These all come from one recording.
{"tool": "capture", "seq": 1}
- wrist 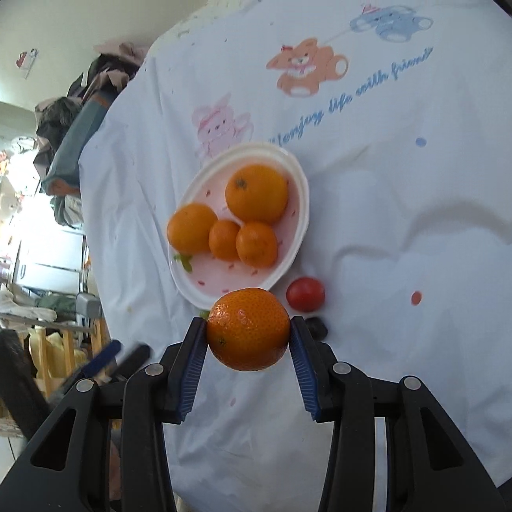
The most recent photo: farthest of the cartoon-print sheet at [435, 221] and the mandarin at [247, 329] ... the cartoon-print sheet
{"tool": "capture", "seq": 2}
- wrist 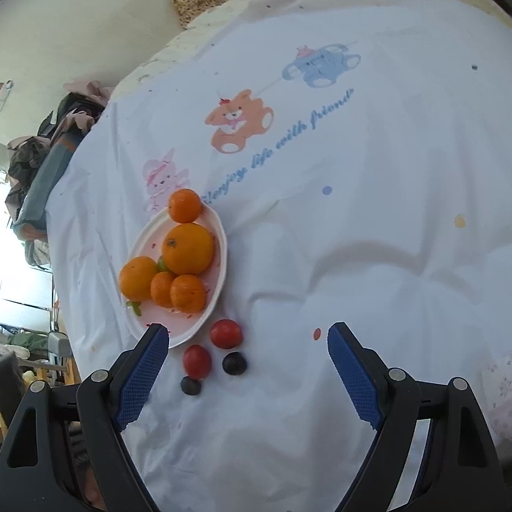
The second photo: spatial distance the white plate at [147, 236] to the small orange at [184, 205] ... 118 mm
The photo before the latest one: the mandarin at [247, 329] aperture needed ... 39 mm
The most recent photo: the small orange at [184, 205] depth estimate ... 273 mm
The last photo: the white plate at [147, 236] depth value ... 354 mm
